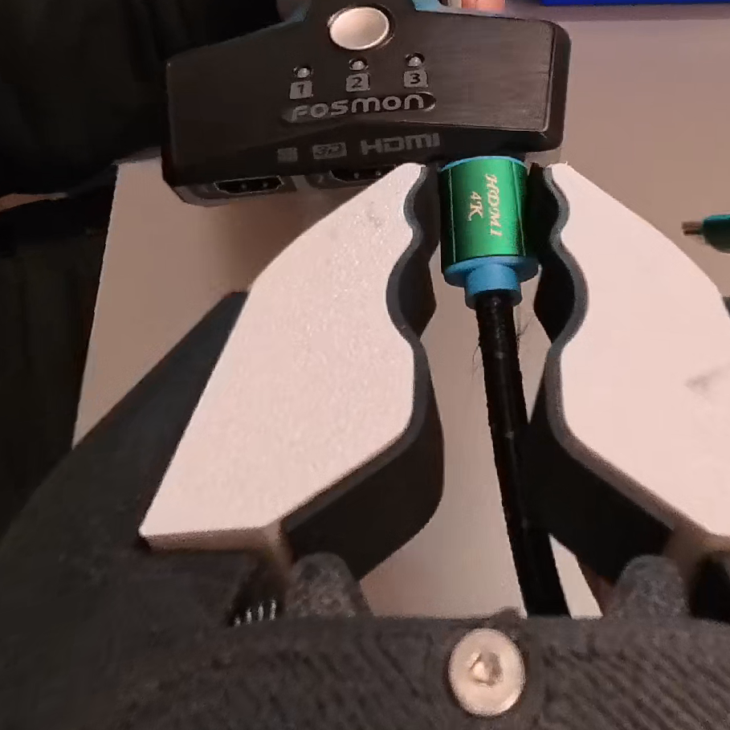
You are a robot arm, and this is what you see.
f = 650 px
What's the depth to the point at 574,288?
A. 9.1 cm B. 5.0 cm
A
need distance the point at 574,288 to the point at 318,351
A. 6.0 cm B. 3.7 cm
B
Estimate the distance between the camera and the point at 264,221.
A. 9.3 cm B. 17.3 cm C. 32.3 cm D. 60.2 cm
C
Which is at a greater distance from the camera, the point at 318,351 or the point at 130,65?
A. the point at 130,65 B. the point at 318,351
A
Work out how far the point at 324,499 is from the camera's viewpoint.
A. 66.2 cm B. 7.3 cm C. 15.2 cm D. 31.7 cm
B
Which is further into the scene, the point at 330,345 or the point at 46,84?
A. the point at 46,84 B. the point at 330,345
A
